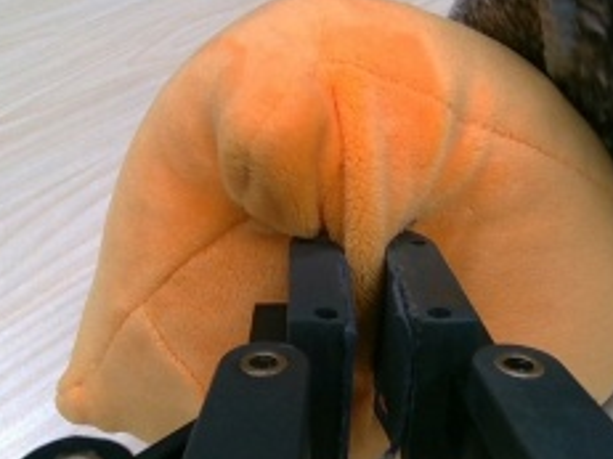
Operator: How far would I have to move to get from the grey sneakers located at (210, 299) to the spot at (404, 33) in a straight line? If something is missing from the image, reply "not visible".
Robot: not visible
